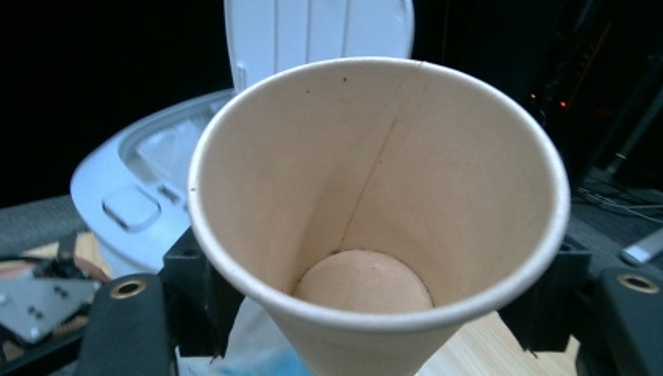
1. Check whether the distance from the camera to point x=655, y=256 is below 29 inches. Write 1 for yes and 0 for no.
0
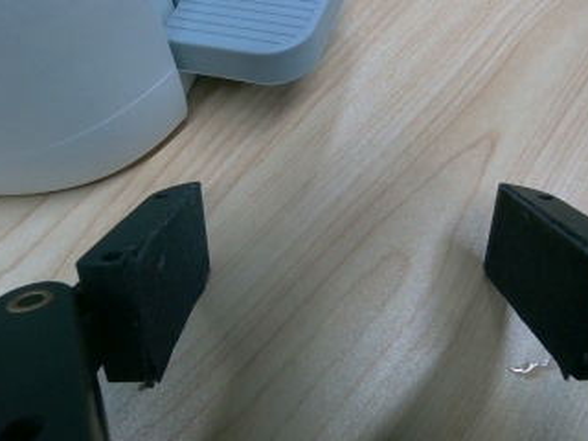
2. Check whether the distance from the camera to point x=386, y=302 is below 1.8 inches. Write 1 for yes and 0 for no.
0
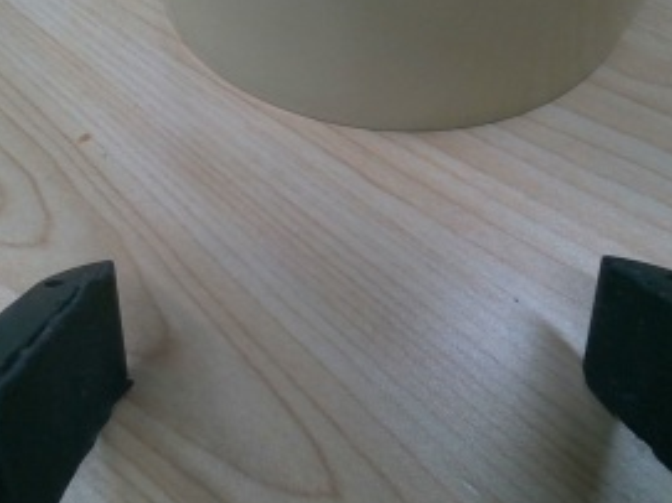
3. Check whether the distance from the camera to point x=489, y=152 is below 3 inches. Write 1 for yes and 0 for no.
0
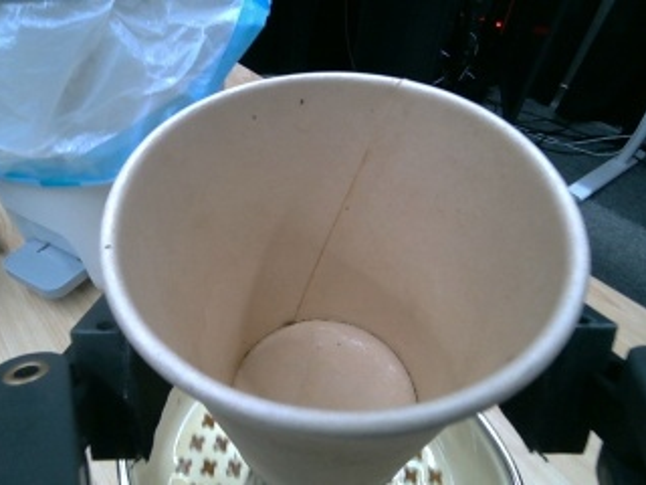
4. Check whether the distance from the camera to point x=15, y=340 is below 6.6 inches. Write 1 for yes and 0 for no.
0
